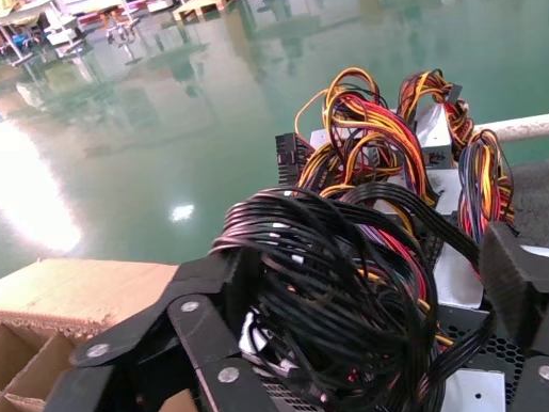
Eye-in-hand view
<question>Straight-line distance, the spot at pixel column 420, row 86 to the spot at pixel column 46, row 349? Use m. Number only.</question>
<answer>0.482</answer>
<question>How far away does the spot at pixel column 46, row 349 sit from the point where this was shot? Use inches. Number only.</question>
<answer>20.5</answer>
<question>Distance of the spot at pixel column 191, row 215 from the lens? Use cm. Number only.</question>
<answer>237.6</answer>
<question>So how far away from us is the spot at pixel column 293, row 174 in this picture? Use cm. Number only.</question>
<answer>44.9</answer>
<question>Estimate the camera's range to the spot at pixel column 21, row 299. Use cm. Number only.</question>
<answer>59.8</answer>
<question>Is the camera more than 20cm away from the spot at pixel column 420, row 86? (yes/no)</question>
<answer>yes</answer>
